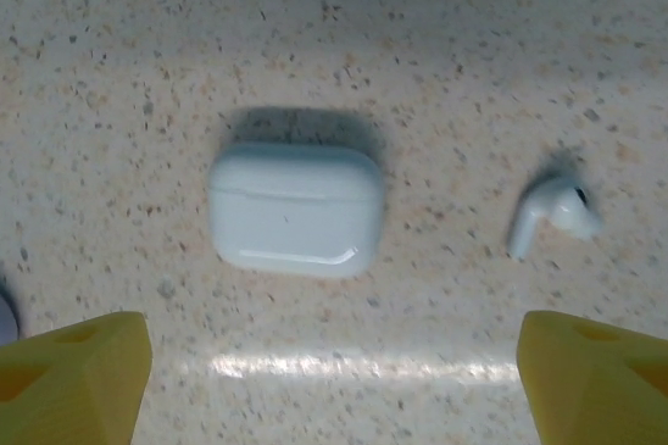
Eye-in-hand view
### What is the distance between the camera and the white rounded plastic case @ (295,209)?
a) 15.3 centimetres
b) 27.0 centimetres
a

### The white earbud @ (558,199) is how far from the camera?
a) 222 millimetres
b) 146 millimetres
b

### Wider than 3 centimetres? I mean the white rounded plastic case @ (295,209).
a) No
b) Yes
b

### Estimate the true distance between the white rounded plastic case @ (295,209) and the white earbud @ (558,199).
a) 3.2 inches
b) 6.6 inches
a

